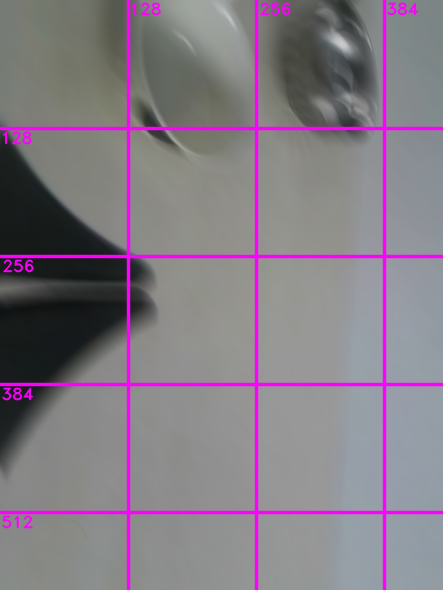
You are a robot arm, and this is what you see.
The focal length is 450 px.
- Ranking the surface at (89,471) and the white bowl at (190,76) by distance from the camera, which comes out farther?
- The white bowl at (190,76).
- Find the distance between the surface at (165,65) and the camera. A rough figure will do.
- About 14 inches.
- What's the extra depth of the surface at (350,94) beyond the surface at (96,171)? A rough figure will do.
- About 9 inches.
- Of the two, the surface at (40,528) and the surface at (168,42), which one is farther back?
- The surface at (168,42).
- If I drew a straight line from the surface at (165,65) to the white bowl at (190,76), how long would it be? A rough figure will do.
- About 1 inch.
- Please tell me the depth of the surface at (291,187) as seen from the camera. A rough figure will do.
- About 21 inches.
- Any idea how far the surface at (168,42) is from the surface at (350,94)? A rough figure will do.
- About 10 inches.
